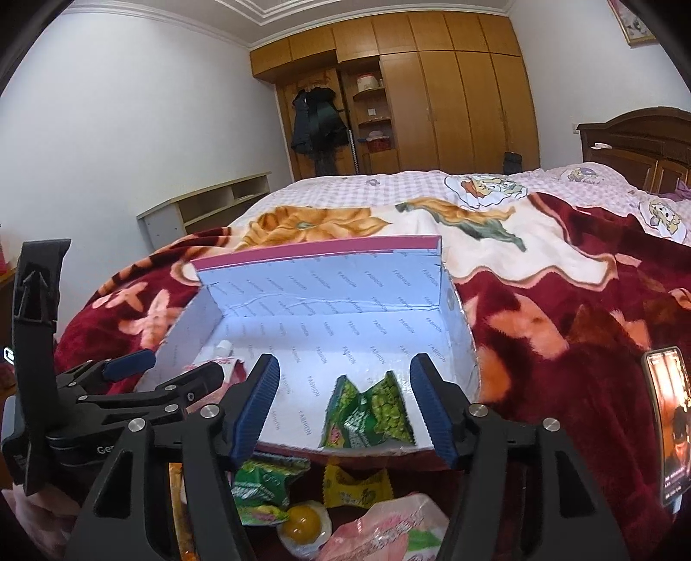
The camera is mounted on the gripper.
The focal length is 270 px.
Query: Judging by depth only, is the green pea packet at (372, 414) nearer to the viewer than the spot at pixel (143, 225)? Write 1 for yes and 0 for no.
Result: 1
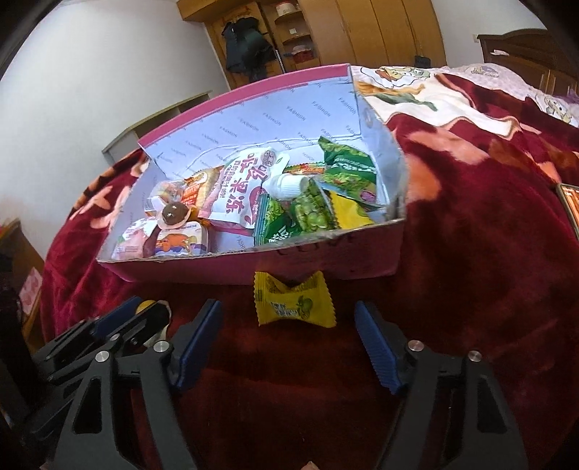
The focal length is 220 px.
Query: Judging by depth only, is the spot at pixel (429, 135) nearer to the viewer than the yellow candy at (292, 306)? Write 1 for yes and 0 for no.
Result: 0
